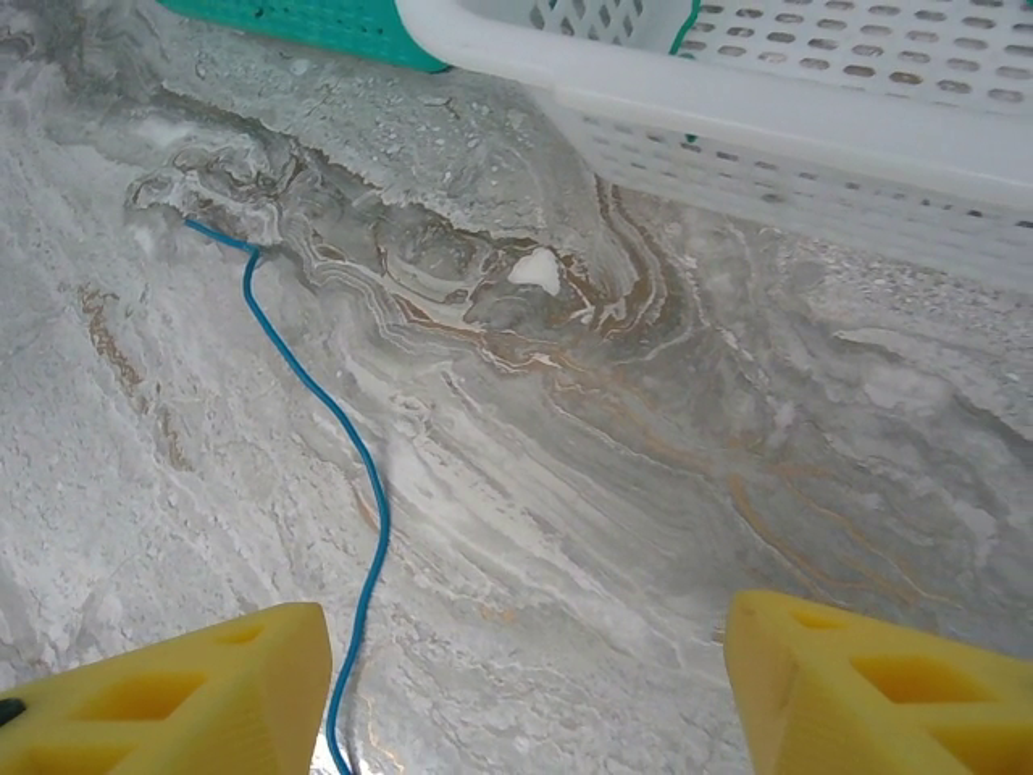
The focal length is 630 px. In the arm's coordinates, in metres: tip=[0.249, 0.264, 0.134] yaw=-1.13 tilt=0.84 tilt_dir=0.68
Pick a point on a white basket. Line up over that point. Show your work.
White basket: at (856, 121)
Where the gripper would land: (620, 627)
Error right in the picture ≈ 0.064 m
Error up in the picture ≈ 0.088 m
Picture right, in the arm's axes = (cos(yaw), sin(yaw)) = (cos(-1.13), sin(-1.13)) = (0.427, -0.904)
Picture up, in the arm's axes = (-sin(yaw), cos(yaw)) = (0.904, 0.427)
Move = error right × picture right + error up × picture up = 0.064 × (0.427, -0.904) + 0.088 × (0.904, 0.427) = (0.107, -0.020) m
Goal = tip + move = (0.249, 0.264) + (0.107, -0.020) = (0.356, 0.244) m
Length of the move = √(0.107² + (-0.020)²) = 0.109 m
Lined up before moving (within 0.02 m)? 0.109 ≥ 0.02, so no
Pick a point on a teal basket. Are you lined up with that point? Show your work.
Teal basket: at (363, 28)
Where the gripper would land: (620, 627)
Error right in the picture ≈ -0.084 m
Error up in the picture ≈ 0.235 m
Picture right, in the arm's axes = (cos(yaw), sin(yaw)) = (cos(-1.13), sin(-1.13)) = (0.427, -0.904)
Picture up, in the arm's axes = (-sin(yaw), cos(yaw)) = (0.904, 0.427)
Move = error right × picture right + error up × picture up = -0.084 × (0.427, -0.904) + 0.235 × (0.904, 0.427) = (0.177, 0.176) m
Goal = tip + move = (0.249, 0.264) + (0.177, 0.176) = (0.426, 0.440) m
Length of the move = √(0.177² + 0.176²) = 0.250 m
Lined up (within 0.02 m)? 0.250 ≥ 0.02, so no
